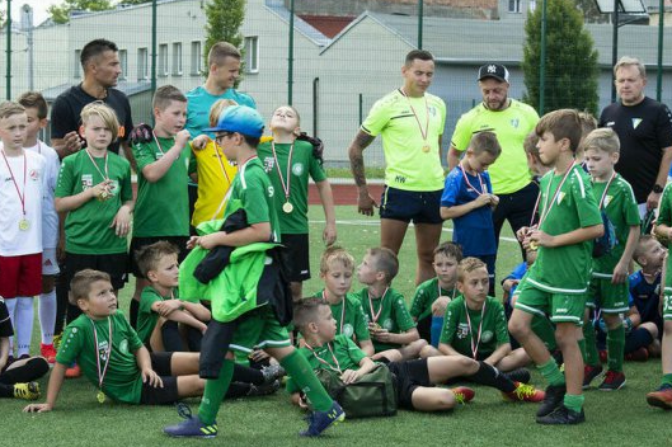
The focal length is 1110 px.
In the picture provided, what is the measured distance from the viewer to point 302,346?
6624 millimetres

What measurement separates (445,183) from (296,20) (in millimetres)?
20977

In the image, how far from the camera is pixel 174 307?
6.97m

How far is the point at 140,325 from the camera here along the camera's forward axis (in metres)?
7.10

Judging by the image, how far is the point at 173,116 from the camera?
24.6 feet

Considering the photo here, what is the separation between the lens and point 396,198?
340 inches

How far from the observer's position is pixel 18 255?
7268 mm

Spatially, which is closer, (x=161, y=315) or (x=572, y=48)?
(x=161, y=315)

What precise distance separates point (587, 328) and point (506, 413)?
1060 millimetres

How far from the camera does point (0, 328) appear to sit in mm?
6791

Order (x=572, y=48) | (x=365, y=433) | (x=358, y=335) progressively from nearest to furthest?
(x=365, y=433) → (x=358, y=335) → (x=572, y=48)

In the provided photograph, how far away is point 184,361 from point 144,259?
2.60 feet

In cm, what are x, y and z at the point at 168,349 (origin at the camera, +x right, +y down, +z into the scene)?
(-106, 80, 698)

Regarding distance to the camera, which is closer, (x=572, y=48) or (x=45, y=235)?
(x=45, y=235)

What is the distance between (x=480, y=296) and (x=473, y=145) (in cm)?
143

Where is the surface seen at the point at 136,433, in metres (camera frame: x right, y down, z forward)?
(-1.04, 1.09, 5.76)

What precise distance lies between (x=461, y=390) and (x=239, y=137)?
81.9 inches

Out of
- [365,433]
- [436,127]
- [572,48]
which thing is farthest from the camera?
[572,48]

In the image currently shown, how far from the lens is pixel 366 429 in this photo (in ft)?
19.4

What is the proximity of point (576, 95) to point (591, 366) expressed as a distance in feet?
49.9

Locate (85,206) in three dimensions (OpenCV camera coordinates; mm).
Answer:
(-1649, -113, 7291)

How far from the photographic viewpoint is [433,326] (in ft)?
24.5
